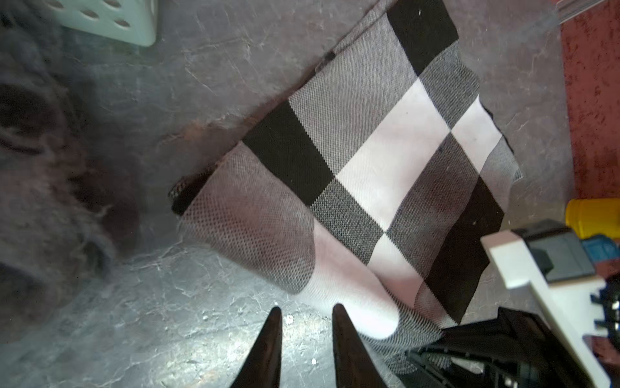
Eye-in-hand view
Prompt: With the gripper opened to 10 cm, will the grey fabric at (343, 102) fit between the fingers? True or false?
Response: true

Prompt: Please tell me the depth of the grey fabric at (343, 102) as seen from the camera. Report lengths in cm. Just the number.
Response: 21.6

